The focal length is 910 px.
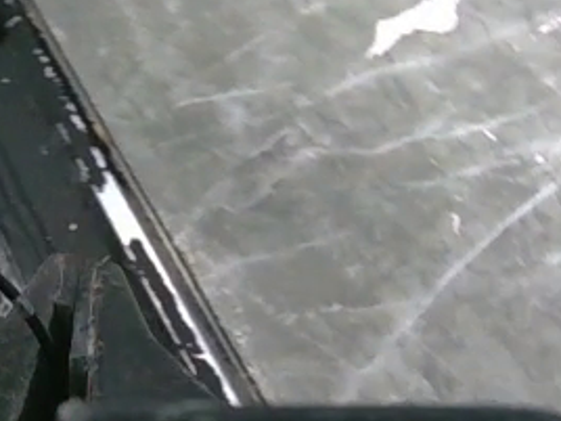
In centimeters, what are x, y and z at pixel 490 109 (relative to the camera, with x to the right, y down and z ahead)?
(6.8, -3.4, 32.0)

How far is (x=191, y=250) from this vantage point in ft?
1.161

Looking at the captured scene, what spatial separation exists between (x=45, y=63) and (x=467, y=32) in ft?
0.622

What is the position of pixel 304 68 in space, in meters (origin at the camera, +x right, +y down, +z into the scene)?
(0.008, -0.055, 0.352)

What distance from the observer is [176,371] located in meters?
0.096

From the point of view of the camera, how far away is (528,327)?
0.984ft

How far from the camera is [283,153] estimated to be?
0.348 meters

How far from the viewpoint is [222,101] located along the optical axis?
363 mm

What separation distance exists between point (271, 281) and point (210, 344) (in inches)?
1.30

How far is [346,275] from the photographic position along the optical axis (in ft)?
1.071

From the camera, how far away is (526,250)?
306mm

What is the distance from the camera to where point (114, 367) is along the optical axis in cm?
9.4

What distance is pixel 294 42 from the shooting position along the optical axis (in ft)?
1.169

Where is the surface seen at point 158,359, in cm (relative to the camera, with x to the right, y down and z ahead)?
(-1.4, 1.6, 10.0)

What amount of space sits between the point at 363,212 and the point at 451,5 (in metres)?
0.080

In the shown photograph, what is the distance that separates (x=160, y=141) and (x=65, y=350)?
27.5 cm
